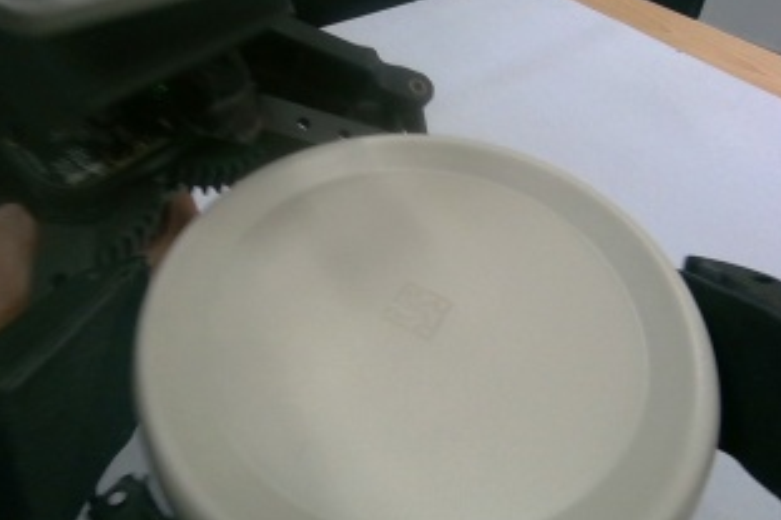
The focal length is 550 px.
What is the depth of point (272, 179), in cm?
8.9
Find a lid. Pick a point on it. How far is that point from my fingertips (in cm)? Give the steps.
Where the fingertips would meet: pixel (403, 277), depth ≈ 11.2 cm
Lid: pixel (425, 380), depth ≈ 7.2 cm
Forward = object depth - fingertip depth = 7.2 - 11.2 = -4.0 cm
Right of the fingertips ≈ 0.0 cm
Down from the fingertips ≈ 1.1 cm
Distance = √(forward² + right² + down²) = √((-4.0)² + 0.0² + 1.1²) = 4.1 cm
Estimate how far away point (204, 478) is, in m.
0.06
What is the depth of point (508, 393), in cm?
7.1
